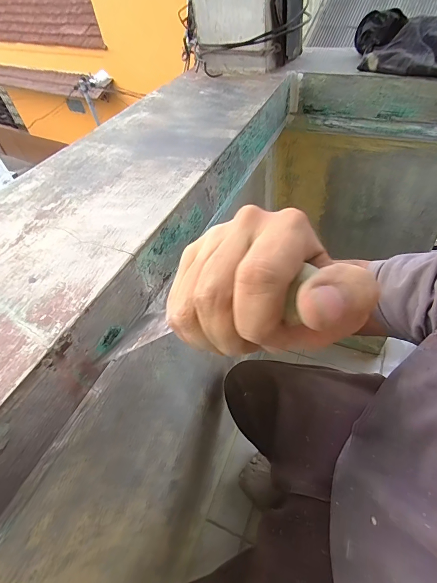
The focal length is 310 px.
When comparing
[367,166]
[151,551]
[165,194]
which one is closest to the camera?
[165,194]

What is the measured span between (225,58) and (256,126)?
22.3cm

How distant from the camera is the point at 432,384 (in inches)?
10.19

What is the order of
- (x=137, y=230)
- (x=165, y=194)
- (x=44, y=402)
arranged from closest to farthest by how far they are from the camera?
1. (x=44, y=402)
2. (x=137, y=230)
3. (x=165, y=194)

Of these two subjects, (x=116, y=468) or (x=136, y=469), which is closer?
(x=116, y=468)

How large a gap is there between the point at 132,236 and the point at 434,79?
0.599 m

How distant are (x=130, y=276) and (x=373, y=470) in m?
0.300

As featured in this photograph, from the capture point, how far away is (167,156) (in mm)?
402

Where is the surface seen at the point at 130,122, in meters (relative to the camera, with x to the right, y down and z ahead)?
(-0.136, -0.265, 0.488)

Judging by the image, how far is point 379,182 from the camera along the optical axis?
730mm

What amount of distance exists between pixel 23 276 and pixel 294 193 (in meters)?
0.706

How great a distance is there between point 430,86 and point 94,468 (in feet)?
2.553

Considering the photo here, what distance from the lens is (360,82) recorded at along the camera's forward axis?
21.90 inches

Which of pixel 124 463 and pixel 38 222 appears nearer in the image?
pixel 38 222

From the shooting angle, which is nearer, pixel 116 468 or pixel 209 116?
pixel 116 468

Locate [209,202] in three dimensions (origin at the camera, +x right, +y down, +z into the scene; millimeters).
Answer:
(-10, -112, 389)

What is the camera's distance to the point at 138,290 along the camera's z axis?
11.70 inches

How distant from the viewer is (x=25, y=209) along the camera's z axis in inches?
13.63

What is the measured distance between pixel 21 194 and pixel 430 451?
474 mm

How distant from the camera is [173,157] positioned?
0.397 metres

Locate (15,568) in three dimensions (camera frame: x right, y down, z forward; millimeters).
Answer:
(-180, 247, 308)

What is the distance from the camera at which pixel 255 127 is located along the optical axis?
47.7cm

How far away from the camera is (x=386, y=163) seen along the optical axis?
692 millimetres
